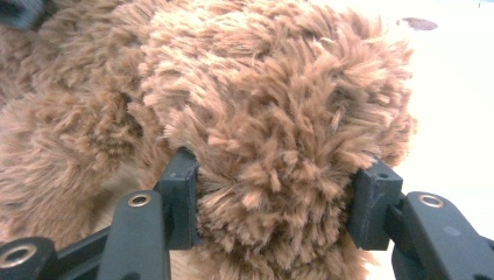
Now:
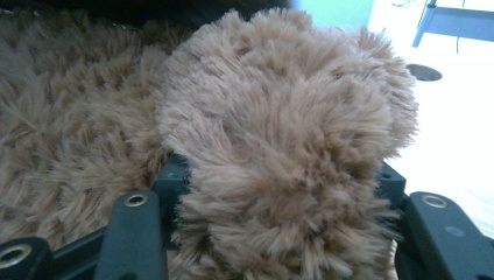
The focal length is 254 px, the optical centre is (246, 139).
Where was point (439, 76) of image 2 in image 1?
[435, 26]
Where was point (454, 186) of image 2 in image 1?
[428, 112]
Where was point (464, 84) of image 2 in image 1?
[457, 33]
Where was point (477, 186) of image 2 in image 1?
[448, 112]
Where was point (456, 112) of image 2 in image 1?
[443, 57]
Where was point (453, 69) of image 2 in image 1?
[450, 21]
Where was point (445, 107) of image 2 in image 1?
[434, 53]
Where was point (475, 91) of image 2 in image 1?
[467, 39]
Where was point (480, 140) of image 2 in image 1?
[460, 78]
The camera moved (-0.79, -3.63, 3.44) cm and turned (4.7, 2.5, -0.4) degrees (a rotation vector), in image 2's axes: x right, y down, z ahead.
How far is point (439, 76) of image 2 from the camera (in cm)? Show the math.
Same point in image 1: (435, 26)
Lens distortion: small
With the camera's turn undone = (435, 26) rotated by (-4.7, -2.5, 0.4) degrees = (413, 54)
Shift in x = 413 − 439 = -26 px
Pixels from centre = 413 − 246 = 167 px
Depth = (focal length × move right − pixels from centre × move ahead) ÷ shift = (254 × (-0.79) − 167 × 3.44) ÷ (-26) = (-200.66 − 574.48) ÷ (-26) = -775.14 ÷ (-26) = 29.8 cm
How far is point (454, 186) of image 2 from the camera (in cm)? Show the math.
Same point in image 1: (428, 112)
Lens distortion: small
With the camera's turn undone = (428, 112) rotated by (-4.7, -2.5, 0.4) degrees = (411, 135)
Shift in y = 135 − 186 = -51 px
Pixels from centre = 135 − 139 = -4 px
Depth = (focal length × move down − pixels from centre × move ahead) ÷ shift = (254 × (-3.63) − (-4) × 3.44) ÷ (-51) = (-922.02 − (-13.76)) ÷ (-51) = -908.26 ÷ (-51) = 17.8 cm
